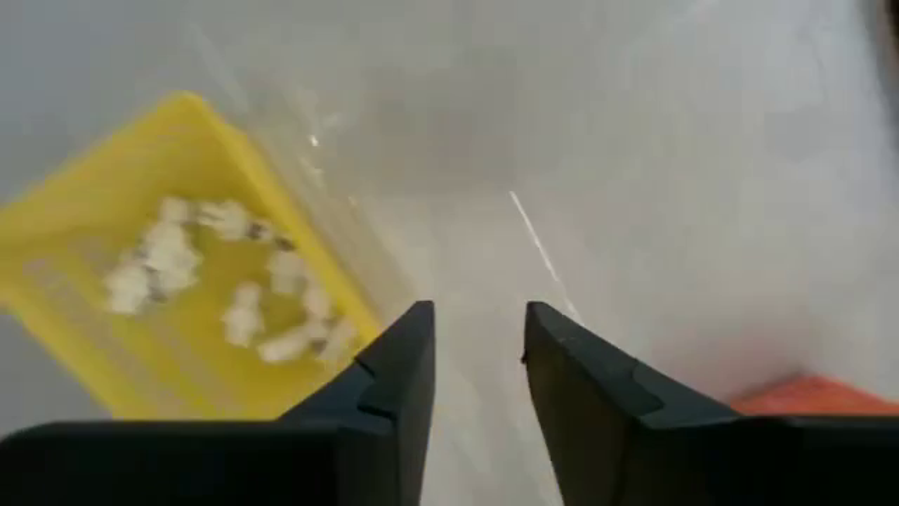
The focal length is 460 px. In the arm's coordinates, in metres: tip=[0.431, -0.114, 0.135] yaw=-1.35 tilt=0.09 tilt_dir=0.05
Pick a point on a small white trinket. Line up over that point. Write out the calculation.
Small white trinket: at (245, 323)
Spot straight below the gripper: (463, 217)
Error right in the picture ≈ -0.112 m
Error up in the picture ≈ -0.051 m
Picture right, in the arm's axes = (cos(yaw), sin(yaw)) = (cos(-1.35), sin(-1.35)) = (0.219, -0.976)
Picture up, in the arm's axes = (-sin(yaw), cos(yaw)) = (0.976, 0.219)
Move = error right * picture right + error up * picture up = -0.112 * (0.219, -0.976) + (-0.051) * (0.976, 0.219) = (-0.074, 0.098) m
Goal = tip + move = (0.431, -0.114) + (-0.074, 0.098) = (0.357, -0.016) m
Distance to move = sqrt((-0.074)^2 + 0.098^2) = 0.123 m
Lined up already (within 0.02 m)? 0.123 >= 0.02, so no
